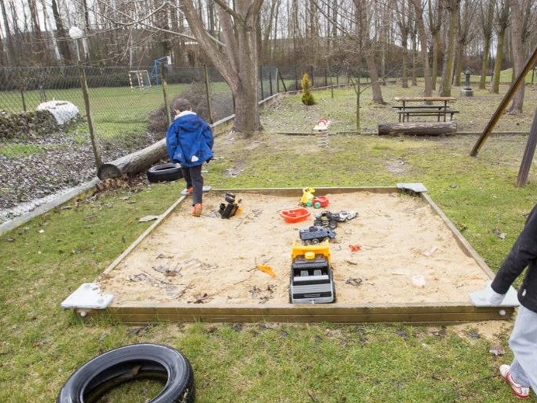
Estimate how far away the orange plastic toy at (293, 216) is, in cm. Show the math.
Endpoints: (281, 217), (310, 213)
Actual size ≈ 35.8 cm
Size in pixels = √((310 - 281)² + (217 - 213)²) = 29 px
Focal length ≈ 430 px
Depth = focal length × actual size / size in pixels = 430 × 35.8 / 29 = 530.8 cm
